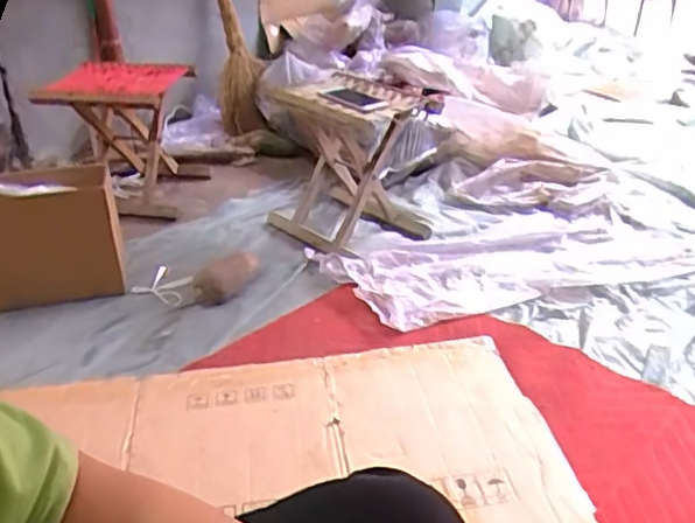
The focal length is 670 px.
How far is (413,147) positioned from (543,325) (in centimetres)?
73.4

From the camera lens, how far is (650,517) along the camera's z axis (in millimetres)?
901

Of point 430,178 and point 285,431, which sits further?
point 430,178

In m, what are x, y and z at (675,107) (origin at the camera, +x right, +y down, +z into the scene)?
(1.193, -0.557, 2.420)

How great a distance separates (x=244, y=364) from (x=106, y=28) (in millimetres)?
1263

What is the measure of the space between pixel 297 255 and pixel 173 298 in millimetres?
301

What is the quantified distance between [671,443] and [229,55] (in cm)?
179.5

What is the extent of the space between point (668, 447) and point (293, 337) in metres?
0.65

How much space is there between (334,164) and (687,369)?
2.855 feet

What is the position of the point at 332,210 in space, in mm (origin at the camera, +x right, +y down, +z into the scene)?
(-39, -134, 1761)

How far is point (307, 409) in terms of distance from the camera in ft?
3.52

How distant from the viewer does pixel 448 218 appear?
5.549 feet

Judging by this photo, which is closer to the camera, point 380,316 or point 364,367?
point 364,367

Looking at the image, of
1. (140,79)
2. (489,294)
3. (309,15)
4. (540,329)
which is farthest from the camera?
(309,15)

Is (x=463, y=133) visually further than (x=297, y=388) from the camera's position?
Yes

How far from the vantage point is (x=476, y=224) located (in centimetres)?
166.9

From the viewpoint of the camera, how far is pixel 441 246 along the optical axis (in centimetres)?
151.3

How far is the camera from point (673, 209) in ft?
5.82

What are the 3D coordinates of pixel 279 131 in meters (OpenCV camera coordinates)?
(-0.219, -0.417, 2.138)

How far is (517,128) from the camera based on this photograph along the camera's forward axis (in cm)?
183.6

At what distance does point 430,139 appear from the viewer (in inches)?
72.45

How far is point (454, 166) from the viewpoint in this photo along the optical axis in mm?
1880

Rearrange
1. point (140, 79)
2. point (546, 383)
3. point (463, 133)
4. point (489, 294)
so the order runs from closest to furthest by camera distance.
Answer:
point (546, 383), point (489, 294), point (140, 79), point (463, 133)
